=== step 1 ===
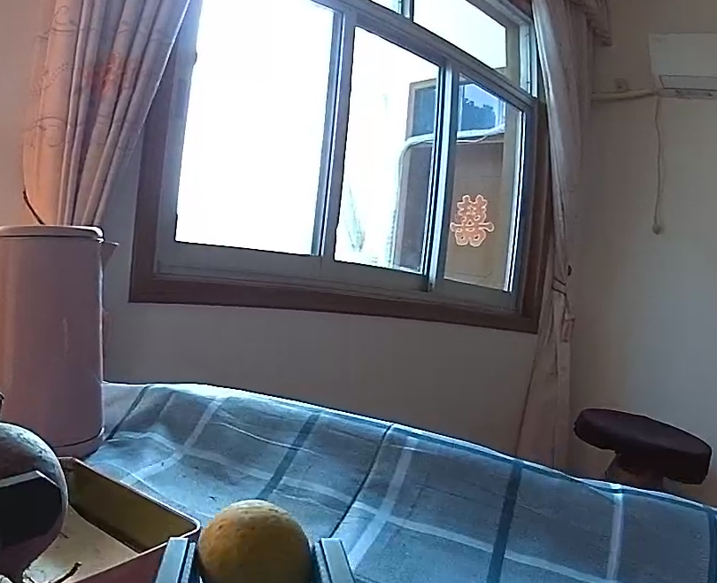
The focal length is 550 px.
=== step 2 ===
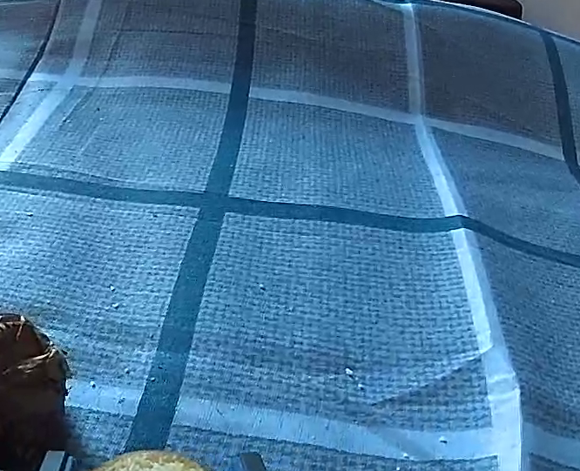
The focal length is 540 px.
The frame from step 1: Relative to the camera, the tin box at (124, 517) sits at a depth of thirty-two centimetres.
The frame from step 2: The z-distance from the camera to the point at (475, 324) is eighteen centimetres.
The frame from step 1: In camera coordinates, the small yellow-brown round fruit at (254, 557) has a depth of ten centimetres.
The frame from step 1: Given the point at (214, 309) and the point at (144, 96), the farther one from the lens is the point at (214, 309).
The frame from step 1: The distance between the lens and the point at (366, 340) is one hundred seventy-three centimetres.
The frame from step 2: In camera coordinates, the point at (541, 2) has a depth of one hundred ninety-three centimetres.
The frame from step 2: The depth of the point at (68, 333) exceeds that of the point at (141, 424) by two centimetres.
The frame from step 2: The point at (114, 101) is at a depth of twenty-eight centimetres.
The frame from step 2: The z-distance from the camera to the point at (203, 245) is twenty centimetres.
